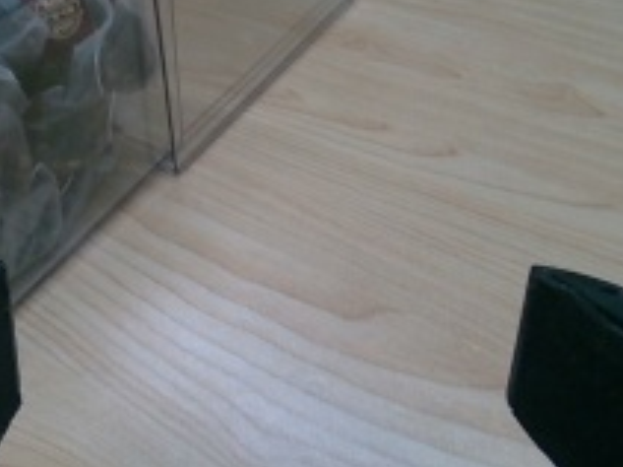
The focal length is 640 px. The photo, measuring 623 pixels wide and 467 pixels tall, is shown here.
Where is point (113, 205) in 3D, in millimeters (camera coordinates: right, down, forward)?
(-81, -12, 255)

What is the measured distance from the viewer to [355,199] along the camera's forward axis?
275 millimetres

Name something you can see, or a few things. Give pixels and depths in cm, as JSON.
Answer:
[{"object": "box wall", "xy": [10, 146], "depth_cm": 19.2}]

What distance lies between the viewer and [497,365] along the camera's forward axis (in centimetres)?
22.3

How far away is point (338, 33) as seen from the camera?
0.368m

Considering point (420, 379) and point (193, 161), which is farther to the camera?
point (193, 161)

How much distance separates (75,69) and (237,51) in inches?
3.84

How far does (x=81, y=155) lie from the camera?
226 millimetres

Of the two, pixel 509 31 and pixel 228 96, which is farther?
pixel 509 31

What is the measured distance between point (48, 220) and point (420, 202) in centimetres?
14.9

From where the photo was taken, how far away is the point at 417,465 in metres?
0.196

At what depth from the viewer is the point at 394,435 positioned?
0.661ft

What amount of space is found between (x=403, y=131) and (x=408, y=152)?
0.015 metres

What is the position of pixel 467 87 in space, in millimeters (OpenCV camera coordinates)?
(75, -71, 336)

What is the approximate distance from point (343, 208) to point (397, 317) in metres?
0.057

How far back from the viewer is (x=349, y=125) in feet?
1.018

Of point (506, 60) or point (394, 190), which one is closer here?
point (394, 190)

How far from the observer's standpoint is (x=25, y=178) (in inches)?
8.02
